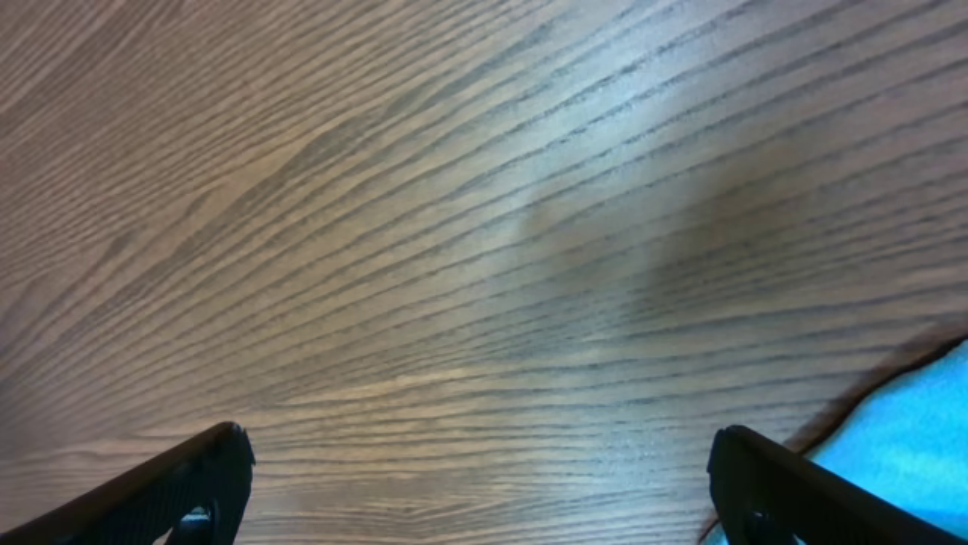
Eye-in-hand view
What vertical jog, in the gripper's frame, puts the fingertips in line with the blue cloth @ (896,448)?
5.5 cm down
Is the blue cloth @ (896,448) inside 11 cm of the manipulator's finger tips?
no
